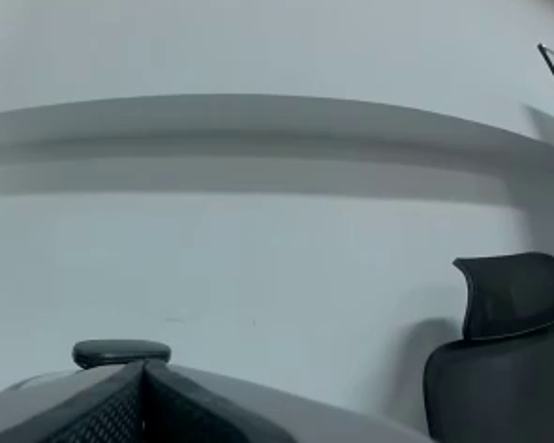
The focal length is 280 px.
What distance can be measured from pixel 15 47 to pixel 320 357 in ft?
3.361

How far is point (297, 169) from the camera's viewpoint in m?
0.711

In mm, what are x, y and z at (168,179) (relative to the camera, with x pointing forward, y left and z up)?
(615, 242, 99)

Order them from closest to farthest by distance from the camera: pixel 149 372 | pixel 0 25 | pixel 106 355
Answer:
pixel 149 372
pixel 106 355
pixel 0 25

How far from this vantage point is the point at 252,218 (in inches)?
25.51

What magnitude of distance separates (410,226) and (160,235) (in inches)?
24.10

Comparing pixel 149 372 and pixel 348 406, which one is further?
pixel 348 406

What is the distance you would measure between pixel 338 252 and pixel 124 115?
1.857ft

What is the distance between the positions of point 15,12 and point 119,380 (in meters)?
0.973

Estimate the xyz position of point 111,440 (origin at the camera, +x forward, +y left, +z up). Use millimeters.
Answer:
(68, 46, -74)

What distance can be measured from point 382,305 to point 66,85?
84.6cm

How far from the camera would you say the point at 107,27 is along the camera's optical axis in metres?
0.500

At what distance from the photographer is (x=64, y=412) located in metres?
0.052

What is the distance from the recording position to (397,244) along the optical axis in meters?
0.736

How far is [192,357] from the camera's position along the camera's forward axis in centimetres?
53.6

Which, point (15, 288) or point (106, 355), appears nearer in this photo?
point (106, 355)

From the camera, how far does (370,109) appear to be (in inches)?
25.37

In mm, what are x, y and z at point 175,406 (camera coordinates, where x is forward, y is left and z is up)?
(82, 29, -63)

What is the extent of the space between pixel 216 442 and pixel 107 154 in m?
0.681

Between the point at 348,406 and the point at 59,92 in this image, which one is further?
the point at 348,406

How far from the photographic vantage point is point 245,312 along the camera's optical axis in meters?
0.591

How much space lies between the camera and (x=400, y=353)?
0.669 metres

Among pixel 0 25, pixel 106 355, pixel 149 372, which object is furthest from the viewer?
pixel 0 25
